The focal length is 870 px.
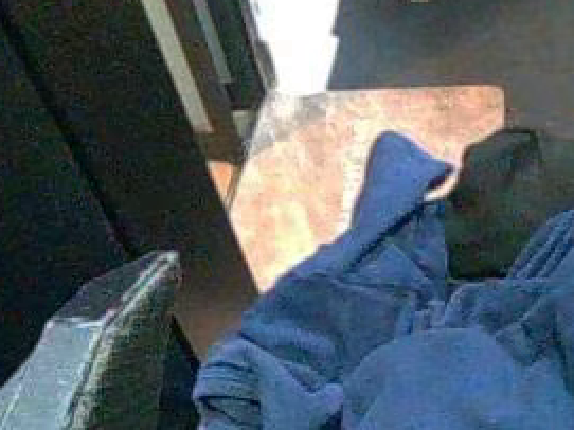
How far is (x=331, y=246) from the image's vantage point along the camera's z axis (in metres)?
0.44

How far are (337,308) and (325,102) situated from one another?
0.92 meters

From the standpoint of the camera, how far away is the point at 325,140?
4.102ft

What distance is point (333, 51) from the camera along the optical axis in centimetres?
138.6

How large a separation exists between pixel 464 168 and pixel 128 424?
37.9 cm

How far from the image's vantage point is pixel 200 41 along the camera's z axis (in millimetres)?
1139

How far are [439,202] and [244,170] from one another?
803 mm

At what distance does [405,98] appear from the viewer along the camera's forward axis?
1.27 meters

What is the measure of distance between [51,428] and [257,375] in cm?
30.5

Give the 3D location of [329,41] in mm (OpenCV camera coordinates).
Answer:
(70, -285, 1410)

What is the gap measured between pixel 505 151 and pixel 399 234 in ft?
0.25

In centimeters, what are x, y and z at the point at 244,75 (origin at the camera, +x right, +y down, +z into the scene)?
(-6.4, -21.0, 130.0)

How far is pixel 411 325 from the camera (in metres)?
0.41

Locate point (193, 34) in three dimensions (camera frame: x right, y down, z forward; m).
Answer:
(-0.122, -0.236, 1.132)

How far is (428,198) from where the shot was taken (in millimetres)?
459

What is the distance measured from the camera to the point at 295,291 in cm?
42.4

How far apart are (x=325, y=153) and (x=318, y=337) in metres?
0.83

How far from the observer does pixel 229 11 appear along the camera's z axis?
1222 millimetres
